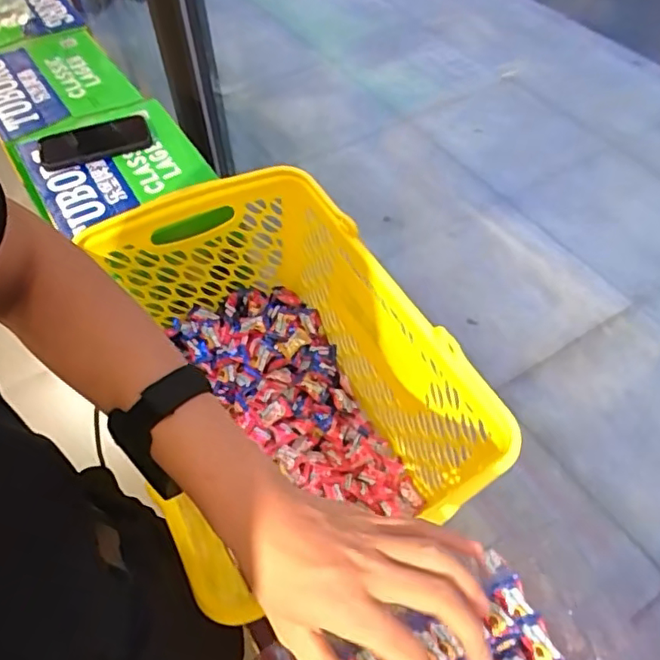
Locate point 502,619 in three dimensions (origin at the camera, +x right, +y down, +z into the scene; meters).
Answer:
(0.158, 0.265, 0.522)

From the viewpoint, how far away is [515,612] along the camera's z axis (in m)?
0.528

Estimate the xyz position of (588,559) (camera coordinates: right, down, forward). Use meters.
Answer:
(0.578, 0.514, 1.274)

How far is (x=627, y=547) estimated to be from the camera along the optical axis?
1321mm

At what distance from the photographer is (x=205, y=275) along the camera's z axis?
0.775m

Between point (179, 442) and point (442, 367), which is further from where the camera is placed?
point (442, 367)

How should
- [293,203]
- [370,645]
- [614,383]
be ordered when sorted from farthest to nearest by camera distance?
[614,383]
[293,203]
[370,645]

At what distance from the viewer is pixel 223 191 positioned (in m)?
0.703

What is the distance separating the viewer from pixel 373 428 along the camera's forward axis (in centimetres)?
75.6

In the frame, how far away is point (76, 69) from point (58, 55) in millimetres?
68

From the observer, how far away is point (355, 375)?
0.770m

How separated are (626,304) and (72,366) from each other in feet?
5.809

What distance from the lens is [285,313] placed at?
2.649 feet

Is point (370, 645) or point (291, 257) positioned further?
point (291, 257)

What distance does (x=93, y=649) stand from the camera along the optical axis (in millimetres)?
328

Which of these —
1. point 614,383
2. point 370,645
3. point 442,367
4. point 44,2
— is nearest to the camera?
point 370,645

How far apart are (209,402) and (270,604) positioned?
0.132 m

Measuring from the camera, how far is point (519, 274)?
185.0 cm

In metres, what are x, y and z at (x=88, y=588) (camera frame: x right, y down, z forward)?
(-0.143, 0.154, 0.339)

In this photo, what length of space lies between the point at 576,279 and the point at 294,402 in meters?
1.411

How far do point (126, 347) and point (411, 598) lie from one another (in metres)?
0.229

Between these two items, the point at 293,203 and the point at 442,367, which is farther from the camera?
the point at 293,203

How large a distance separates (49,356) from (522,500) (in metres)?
1.237
